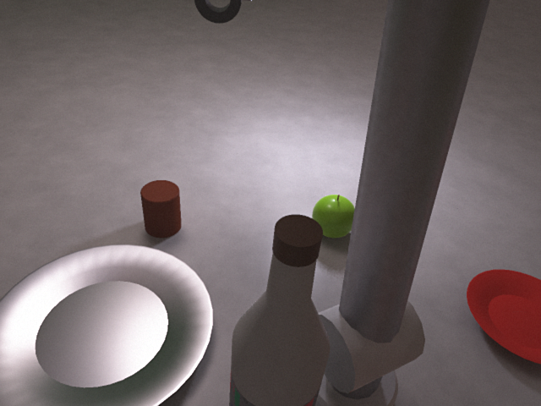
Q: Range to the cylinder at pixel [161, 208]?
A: 65.0cm.
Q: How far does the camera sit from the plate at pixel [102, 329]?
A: 54.7cm.
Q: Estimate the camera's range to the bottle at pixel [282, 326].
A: 30.1cm.
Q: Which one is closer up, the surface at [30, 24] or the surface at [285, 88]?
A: The surface at [285, 88].
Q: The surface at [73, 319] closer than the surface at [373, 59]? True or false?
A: True.
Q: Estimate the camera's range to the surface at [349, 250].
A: 39.1cm.
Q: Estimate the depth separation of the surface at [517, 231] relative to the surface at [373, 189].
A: 43.5cm.
